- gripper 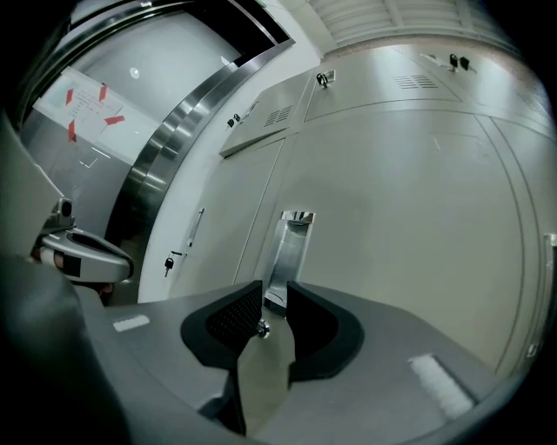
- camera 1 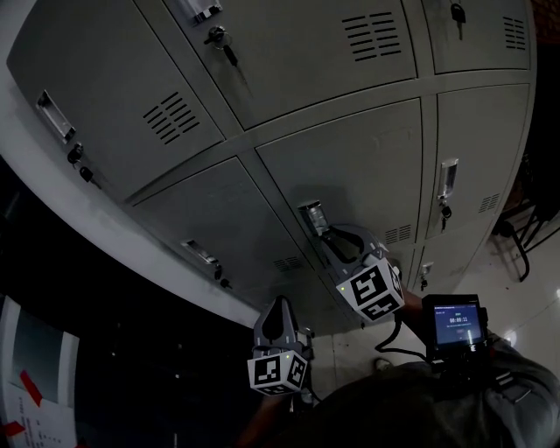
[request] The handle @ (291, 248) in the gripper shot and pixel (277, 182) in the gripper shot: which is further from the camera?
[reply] pixel (277, 182) in the gripper shot
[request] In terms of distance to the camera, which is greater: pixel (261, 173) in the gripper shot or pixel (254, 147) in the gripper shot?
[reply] pixel (254, 147) in the gripper shot
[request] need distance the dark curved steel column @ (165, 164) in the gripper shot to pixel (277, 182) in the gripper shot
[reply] approximately 361 mm
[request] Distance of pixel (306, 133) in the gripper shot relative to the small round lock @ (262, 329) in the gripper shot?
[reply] approximately 274 mm
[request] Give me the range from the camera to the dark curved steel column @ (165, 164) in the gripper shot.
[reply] approximately 299 mm
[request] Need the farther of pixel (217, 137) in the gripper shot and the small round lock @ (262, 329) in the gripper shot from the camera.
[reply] pixel (217, 137) in the gripper shot
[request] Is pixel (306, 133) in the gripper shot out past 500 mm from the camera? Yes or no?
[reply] no
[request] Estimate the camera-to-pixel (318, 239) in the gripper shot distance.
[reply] approximately 117 mm
